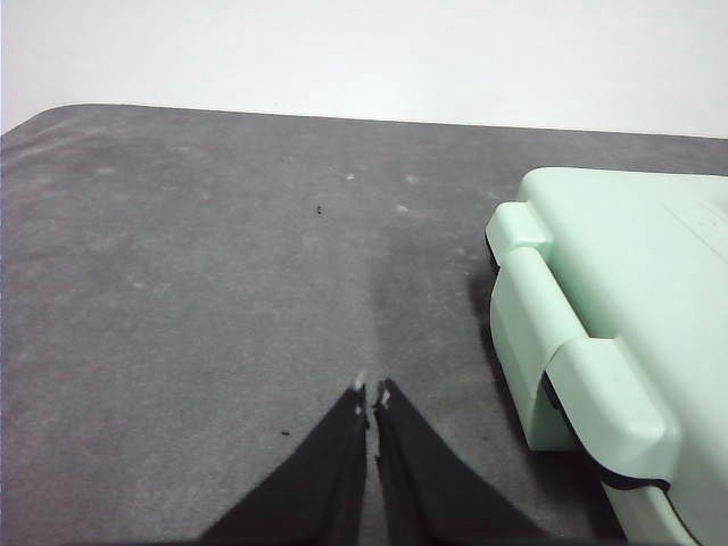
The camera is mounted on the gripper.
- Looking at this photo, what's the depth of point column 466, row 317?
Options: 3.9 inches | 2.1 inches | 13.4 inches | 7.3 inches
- 13.4 inches
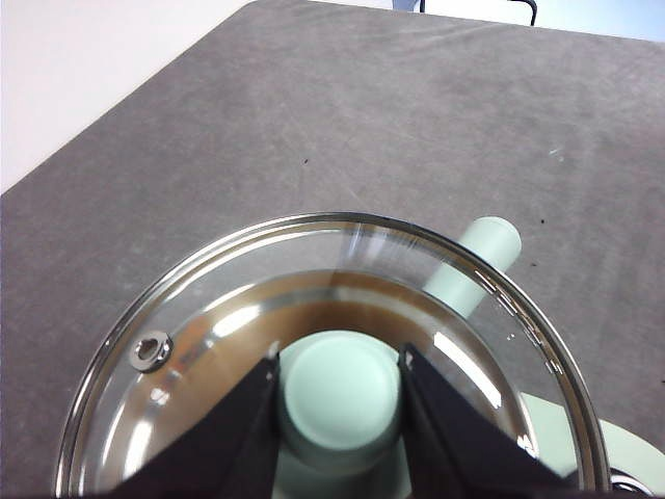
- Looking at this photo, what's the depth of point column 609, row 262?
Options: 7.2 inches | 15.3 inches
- 15.3 inches
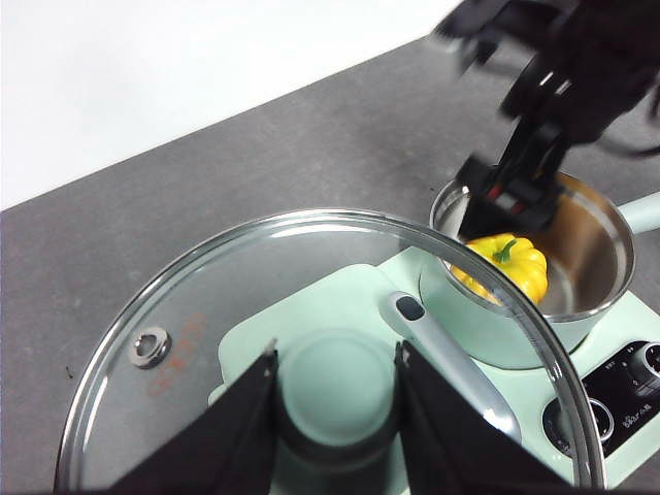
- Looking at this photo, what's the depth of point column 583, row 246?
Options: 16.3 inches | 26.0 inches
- 16.3 inches
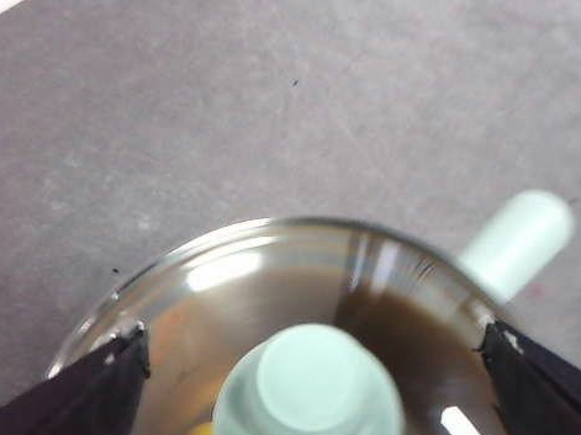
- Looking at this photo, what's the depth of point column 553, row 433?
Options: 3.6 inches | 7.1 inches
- 3.6 inches
